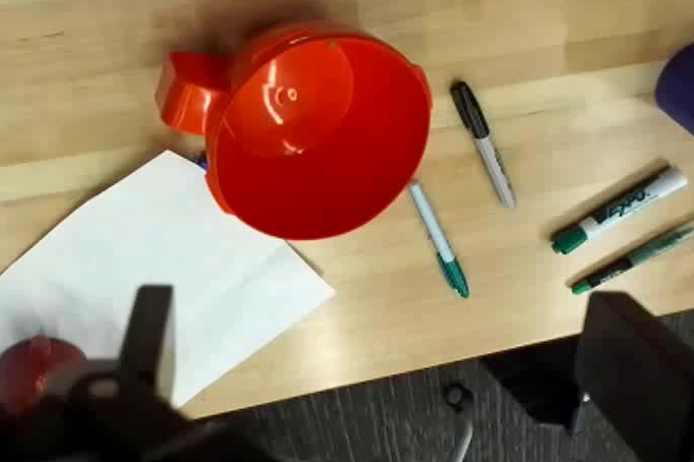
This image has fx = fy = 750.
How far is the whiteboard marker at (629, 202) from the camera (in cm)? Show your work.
True size: about 12.0 cm
Opposite edges: (553, 246), (682, 173)
Size in the image = sqrt((682 - 553)^2 + (246 - 173)^2) = 148 px
Depth = focal length * true size / size in the image = 750 * 12.0 / 148 = 60.8 cm
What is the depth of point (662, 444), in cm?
13.0
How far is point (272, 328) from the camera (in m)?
0.615
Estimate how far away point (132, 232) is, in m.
0.537
